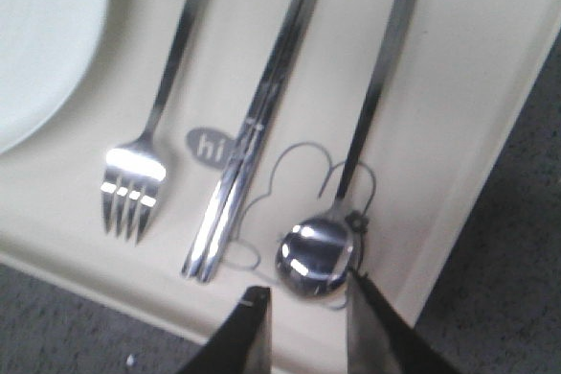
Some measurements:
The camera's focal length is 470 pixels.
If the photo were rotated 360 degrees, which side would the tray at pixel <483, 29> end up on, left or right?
Right.
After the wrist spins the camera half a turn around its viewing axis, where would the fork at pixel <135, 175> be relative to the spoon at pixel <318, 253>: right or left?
Right.
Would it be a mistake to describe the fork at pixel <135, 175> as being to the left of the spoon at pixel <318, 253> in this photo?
No.
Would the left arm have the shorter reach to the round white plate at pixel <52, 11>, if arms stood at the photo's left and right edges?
Yes.
